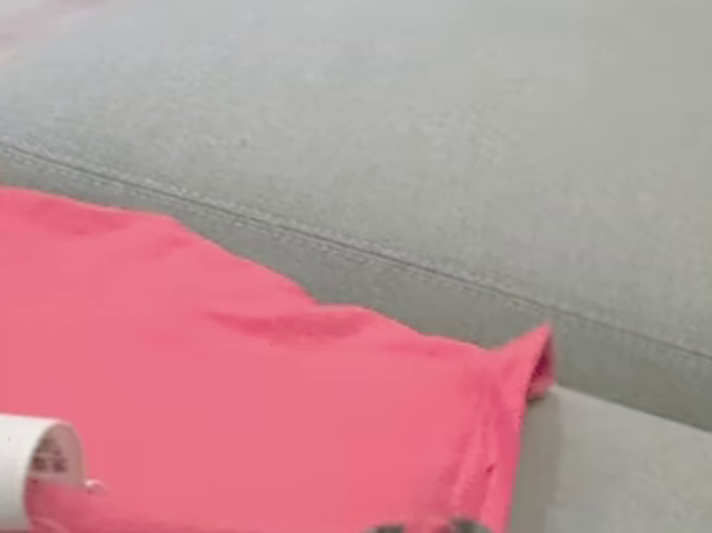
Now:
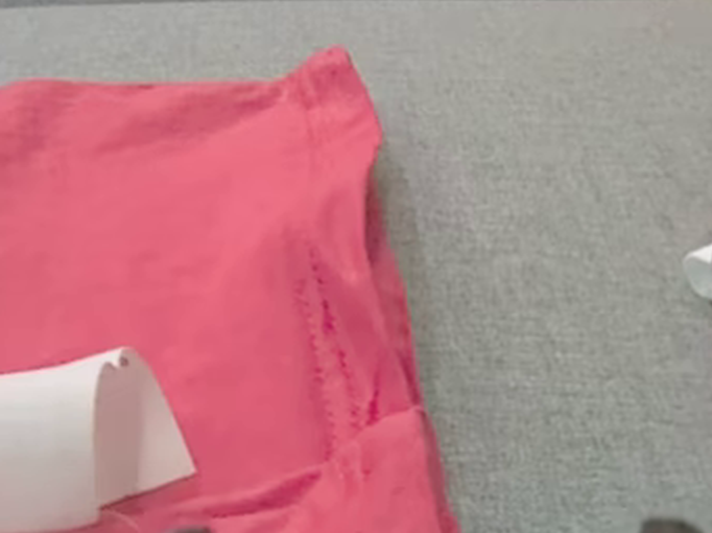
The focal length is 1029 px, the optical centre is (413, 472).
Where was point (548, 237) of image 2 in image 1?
out of view
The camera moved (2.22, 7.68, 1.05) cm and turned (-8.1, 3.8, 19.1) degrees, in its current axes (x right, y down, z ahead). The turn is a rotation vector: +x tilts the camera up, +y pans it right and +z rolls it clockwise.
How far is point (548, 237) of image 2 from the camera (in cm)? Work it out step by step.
Same point in image 1: out of view, so can't triangulate
Depth by eye ~ 22.1 cm
